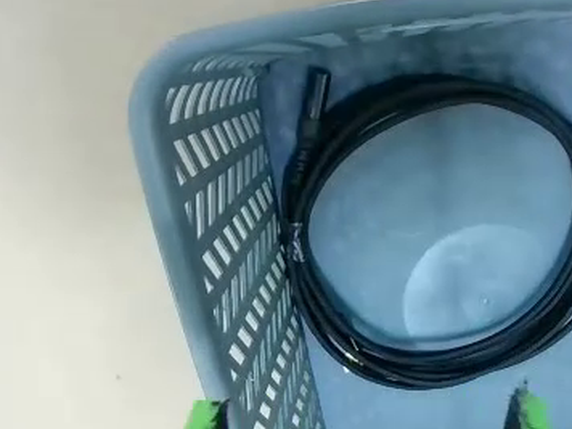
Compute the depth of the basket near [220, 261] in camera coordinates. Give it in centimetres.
Roughly 20.0 cm.
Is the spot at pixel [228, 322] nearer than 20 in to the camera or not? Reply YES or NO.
YES
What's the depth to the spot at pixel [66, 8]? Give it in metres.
0.277 m or so.
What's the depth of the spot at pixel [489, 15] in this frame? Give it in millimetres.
Its depth is about 158 mm.
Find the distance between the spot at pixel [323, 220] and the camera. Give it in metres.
0.290 m.
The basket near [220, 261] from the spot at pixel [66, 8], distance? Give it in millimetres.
I get 172 mm.
